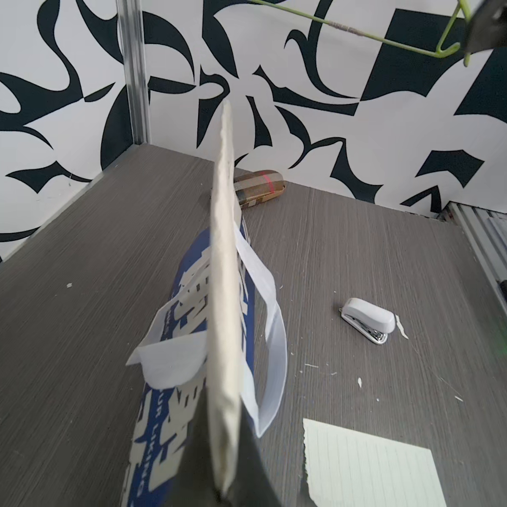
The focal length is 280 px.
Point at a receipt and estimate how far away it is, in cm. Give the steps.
Pixel: (367, 470)
Edges: (304, 462), (434, 462)
Span in pixels = 434 - 304 = 130 px
True span ~ 13.4 cm
Distance = focal length * true span / span in pixels = 280 * 13.4 / 130 = 28.9 cm
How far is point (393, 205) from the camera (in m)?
0.656
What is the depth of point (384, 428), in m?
0.302
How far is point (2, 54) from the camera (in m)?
0.361
